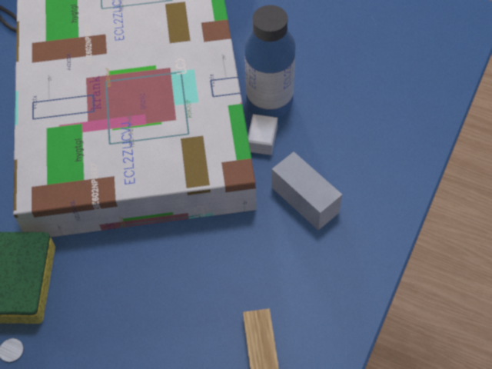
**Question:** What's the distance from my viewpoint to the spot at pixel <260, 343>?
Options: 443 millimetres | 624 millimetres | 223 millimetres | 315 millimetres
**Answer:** 624 millimetres

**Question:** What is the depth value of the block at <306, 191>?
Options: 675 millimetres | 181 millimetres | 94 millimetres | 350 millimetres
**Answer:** 675 millimetres

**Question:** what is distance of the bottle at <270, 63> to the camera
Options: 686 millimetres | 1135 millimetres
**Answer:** 686 millimetres

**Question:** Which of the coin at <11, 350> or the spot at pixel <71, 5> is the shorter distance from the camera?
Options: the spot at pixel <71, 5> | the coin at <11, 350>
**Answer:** the coin at <11, 350>

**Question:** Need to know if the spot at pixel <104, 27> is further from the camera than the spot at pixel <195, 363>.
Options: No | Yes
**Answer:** Yes

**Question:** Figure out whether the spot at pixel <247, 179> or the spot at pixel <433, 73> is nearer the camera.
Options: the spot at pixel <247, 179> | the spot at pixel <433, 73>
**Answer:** the spot at pixel <247, 179>

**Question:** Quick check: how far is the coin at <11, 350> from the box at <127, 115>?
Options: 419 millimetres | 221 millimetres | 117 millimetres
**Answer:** 221 millimetres

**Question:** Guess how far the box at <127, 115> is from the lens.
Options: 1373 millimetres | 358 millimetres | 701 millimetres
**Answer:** 701 millimetres

